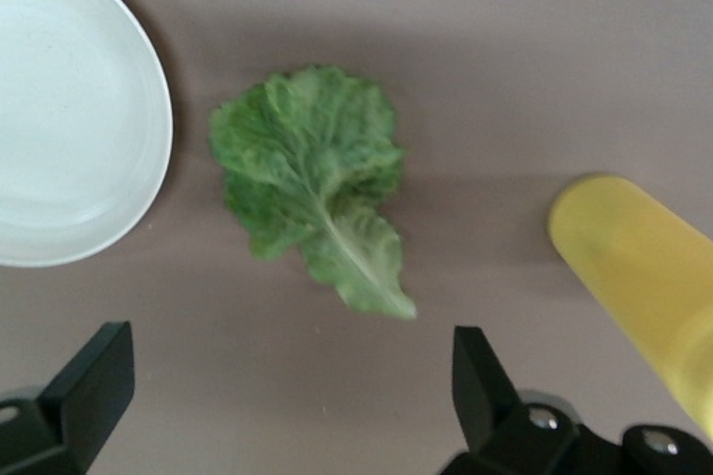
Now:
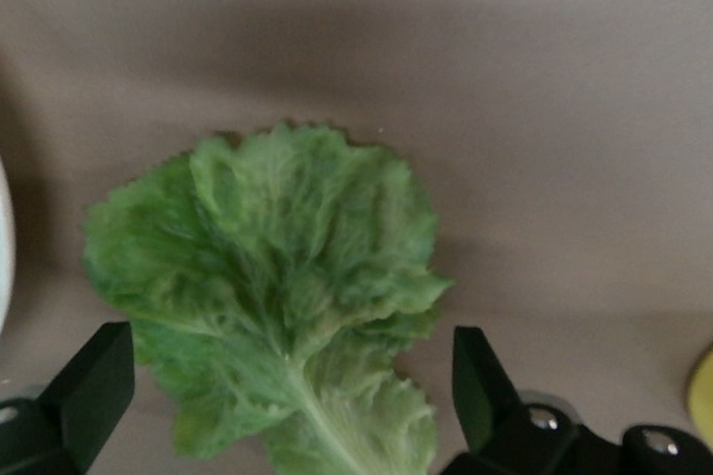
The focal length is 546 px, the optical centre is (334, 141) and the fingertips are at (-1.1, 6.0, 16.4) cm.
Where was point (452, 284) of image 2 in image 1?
[403, 151]
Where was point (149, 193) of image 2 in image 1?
[241, 106]
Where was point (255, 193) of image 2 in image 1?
[298, 101]
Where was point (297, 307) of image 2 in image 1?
[321, 164]
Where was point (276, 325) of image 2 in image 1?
[309, 176]
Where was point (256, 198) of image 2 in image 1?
[299, 104]
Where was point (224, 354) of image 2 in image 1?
[278, 200]
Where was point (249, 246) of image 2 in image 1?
[295, 131]
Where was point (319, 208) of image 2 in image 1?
[332, 111]
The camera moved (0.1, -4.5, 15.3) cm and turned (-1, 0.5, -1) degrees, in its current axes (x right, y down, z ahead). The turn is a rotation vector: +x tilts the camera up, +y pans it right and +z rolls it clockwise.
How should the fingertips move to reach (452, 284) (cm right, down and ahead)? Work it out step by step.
Same point in image 1: (403, 151)
Lens distortion: small
Corrected for the turn = (403, 151) rotated by (1, -0.5, 1) degrees = (398, 143)
Parallax in y = 143 − 284 = -141 px
Pixels from centre = 143 − 141 = 2 px
Depth = (focal length × move down − pixels from centre × move ahead) ÷ parallax = (546 × (-4.5) − 2 × 15.3) ÷ (-141) = (-2457 − 30.6) ÷ (-141) = -2487.6 ÷ (-141) = 17.6 cm
Right of the camera = (x − centre x) × depth ÷ focal length = (452 − 334) × 17.6 ÷ 546 = 3.8 cm
Down from the camera = (y − centre y) × depth ÷ focal length = (284 − 141) × 17.6 ÷ 546 = 4.6 cm
From the fingertips = (right, down, depth) − fingertips = (3.8, 4.6, 17.6) − (-1.1, 6.0, 16.4) = (4.9, -1.4, 1.2) cm
Would closing now pinch that exact spot? maybe
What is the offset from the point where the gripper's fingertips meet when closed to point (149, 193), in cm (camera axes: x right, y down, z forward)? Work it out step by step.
Same point in image 1: (241, 106)
Lens distortion: small
Corrected for the turn = (241, 106) rotated by (1, -0.5, 1) degrees = (237, 95)
Parallax in y = 95 − 193 = -98 px
Pixels from centre = 95 − 141 = -46 px
Depth = (focal length × move down − pixels from centre × move ahead) ÷ parallax = (546 × (-4.5) − (-46) × 15.3) ÷ (-98) = (-2457 − (-703.8)) ÷ (-98) = -1753.2 ÷ (-98) = 17.9 cm
Right of the camera = (x − centre x) × depth ÷ focal length = (149 − 334) × 17.9 ÷ 546 = -6.1 cm
Down from the camera = (y − centre y) × depth ÷ focal length = (193 − 141) × 17.9 ÷ 546 = 1.7 cm
From the fingertips = (right, down, depth) − fingertips = (-6.1, 1.7, 17.9) − (-1.1, 6.0, 16.4) = (-5.0, -4.3, 1.5) cm
Would closing now pinch that exact spot? no
